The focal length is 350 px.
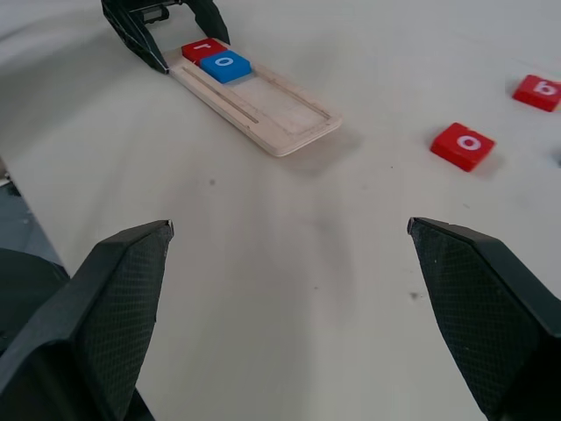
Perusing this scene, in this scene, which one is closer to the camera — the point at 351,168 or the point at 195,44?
the point at 351,168

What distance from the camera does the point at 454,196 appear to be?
0.695 feet

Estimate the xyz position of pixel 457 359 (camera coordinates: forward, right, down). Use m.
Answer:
(0.079, 0.042, 0.034)

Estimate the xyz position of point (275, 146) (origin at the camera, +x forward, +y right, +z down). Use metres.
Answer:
(0.234, 0.000, -0.043)

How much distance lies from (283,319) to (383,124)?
0.165 m

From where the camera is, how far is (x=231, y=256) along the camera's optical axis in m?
0.192

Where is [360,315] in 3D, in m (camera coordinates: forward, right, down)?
(0.169, 0.041, 0.051)

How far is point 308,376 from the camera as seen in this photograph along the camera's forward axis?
153mm

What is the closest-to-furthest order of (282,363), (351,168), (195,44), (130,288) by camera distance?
(130,288), (282,363), (351,168), (195,44)

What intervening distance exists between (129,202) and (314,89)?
0.172 m

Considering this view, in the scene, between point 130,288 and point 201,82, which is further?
point 201,82

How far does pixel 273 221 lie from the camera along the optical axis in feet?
0.676

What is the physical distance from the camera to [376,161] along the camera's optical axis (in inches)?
9.16

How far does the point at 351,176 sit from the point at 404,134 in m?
0.059

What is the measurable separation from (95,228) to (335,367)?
157 millimetres

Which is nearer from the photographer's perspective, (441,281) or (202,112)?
(441,281)

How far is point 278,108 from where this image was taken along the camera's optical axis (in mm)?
264

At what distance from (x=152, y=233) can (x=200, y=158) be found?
0.515 feet

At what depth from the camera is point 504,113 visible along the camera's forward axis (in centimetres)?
26.4

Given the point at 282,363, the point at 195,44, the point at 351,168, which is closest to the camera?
the point at 282,363

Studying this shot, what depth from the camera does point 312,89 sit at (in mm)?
287

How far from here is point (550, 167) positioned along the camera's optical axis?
8.85 inches

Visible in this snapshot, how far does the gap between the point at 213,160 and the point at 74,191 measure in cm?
9.3
